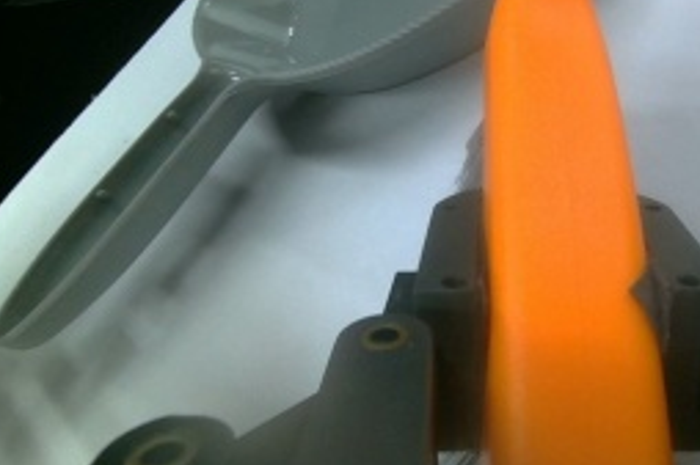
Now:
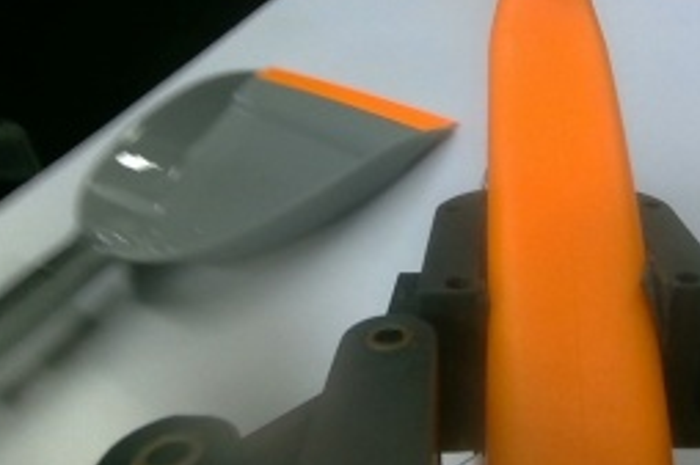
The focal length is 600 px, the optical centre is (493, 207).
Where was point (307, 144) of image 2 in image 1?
out of view
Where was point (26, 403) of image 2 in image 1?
[188, 289]
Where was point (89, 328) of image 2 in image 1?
[239, 197]
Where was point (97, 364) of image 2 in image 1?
[263, 233]
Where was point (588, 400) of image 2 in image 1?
moved
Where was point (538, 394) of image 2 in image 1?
moved
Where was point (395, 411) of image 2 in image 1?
on the gripper
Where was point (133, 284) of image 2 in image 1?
[280, 135]
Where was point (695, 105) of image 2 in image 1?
out of view
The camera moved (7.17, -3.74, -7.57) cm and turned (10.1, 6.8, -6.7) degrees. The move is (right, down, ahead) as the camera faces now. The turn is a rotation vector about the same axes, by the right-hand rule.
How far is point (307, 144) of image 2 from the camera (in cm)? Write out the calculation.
Match in image 1: out of view, so can't triangulate
Depth by eye ≈ 32.3 cm
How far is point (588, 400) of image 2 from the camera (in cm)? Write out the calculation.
Match in image 1: it moved, so can't triangulate
Depth by eye ≈ 7.1 cm
